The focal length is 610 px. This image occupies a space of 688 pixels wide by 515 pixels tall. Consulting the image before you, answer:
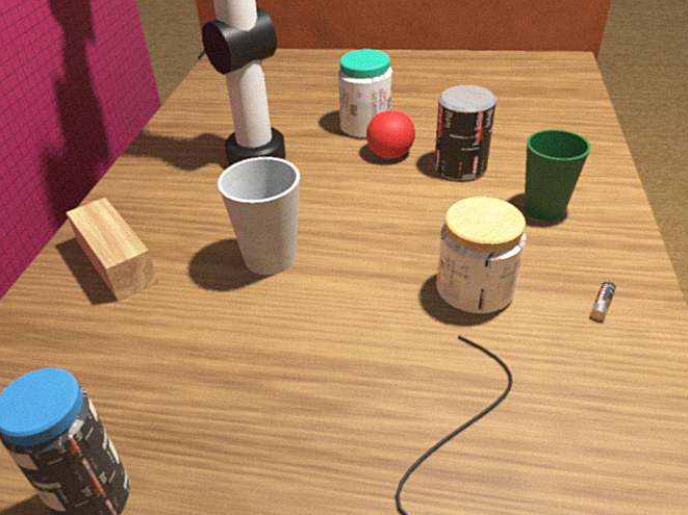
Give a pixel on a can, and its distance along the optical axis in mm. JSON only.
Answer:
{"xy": [463, 132], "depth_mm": 797}

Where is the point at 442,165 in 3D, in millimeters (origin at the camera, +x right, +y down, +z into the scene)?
(136, -126, 844)

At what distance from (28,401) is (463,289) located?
0.412 meters

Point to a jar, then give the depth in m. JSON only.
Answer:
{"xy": [480, 254], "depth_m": 0.599}

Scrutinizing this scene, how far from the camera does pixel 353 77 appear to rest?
0.890 metres

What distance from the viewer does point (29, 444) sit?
39.8cm

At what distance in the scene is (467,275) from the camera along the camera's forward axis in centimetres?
61.6

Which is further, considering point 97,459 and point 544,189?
point 544,189

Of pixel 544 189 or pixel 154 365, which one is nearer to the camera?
pixel 154 365

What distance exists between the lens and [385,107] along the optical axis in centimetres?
92.5

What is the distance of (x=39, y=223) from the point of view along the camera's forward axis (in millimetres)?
989

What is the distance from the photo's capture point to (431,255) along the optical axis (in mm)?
729

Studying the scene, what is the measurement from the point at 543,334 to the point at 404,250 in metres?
0.192

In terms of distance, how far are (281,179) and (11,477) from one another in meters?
0.403

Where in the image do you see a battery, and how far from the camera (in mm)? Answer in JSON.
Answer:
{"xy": [603, 301], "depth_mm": 641}

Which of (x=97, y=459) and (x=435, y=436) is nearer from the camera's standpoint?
(x=97, y=459)

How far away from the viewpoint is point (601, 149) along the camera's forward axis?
897 mm

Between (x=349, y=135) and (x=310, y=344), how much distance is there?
0.439 meters

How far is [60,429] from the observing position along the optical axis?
404mm

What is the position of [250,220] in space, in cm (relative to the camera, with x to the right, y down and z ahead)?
(-10.1, -4.0, 64.8)
